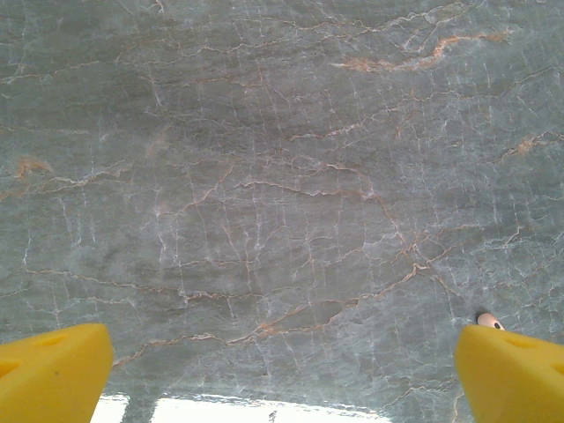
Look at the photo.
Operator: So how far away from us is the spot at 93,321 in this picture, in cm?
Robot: 21.2 centimeters
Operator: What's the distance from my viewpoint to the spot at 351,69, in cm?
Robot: 26.8 centimeters
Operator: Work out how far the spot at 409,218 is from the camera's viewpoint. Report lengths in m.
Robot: 0.269 meters
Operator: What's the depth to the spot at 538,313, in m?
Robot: 0.291 meters
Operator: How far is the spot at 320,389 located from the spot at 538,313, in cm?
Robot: 20.0 centimeters
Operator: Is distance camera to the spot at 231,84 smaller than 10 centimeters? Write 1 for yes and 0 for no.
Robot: 0
